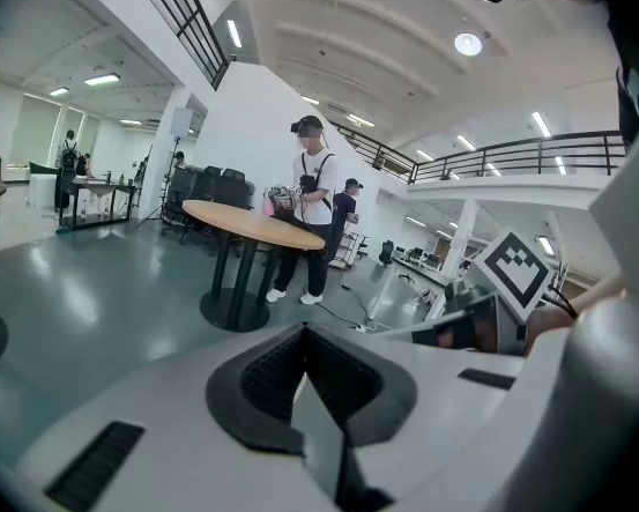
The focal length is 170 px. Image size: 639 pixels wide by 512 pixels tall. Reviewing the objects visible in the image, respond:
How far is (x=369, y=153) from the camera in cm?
478.7

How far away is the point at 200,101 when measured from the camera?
204.4cm

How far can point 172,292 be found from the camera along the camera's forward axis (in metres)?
1.091

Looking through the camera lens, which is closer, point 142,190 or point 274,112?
point 142,190

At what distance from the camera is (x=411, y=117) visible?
509.4cm

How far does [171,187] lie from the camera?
2.046 m

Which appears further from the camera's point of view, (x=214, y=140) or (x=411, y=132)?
(x=411, y=132)

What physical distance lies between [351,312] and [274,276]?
1.022m

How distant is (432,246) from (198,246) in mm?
8435

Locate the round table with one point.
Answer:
(254,228)

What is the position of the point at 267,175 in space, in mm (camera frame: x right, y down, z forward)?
(-941, -1484, 2890)

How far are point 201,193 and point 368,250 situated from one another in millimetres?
5221

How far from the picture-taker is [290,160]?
2.901 m

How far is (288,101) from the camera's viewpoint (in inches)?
101.06

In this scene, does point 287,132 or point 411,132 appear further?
point 411,132

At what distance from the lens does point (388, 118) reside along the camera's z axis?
5.672 m

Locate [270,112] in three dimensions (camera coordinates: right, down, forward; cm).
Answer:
(-87.2, -270.8, 258.2)

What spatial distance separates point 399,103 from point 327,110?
9.635ft
